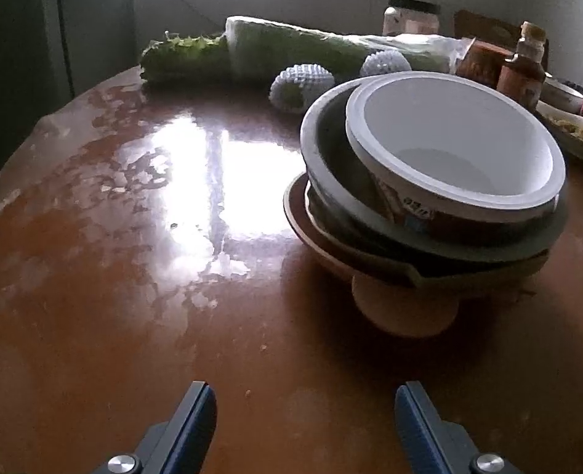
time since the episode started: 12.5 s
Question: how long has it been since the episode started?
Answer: 12.5 seconds

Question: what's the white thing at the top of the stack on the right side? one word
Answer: bowl

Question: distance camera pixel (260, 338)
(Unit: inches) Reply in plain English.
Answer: Maybe 6.5 inches.

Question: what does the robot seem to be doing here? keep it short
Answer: stacking or unstacking dishes

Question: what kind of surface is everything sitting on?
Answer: a shiny brown table

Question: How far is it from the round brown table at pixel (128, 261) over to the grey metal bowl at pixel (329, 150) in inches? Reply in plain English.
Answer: It comes to 4.9 inches.

